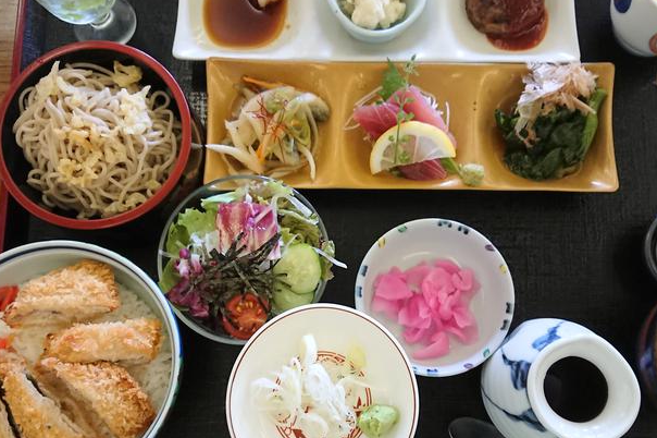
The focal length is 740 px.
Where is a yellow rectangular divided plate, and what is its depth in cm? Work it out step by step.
Position in the image: (442, 84)
Edge pixels: (210, 104), (611, 140)
Size in the image = √((611 - 210)² + (140 - 104)²) = 403 px
Physical size ≈ 26.4 cm
Depth = focal length × physical size / size in the image = 740 × 26.4 / 403 = 48.5 cm
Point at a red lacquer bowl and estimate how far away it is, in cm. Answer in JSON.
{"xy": [100, 57], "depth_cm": 44.9}
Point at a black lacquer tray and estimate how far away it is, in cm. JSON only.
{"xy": [523, 224], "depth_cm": 47.1}
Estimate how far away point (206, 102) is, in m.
0.497
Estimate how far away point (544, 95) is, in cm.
46.1
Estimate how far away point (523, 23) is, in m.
0.497
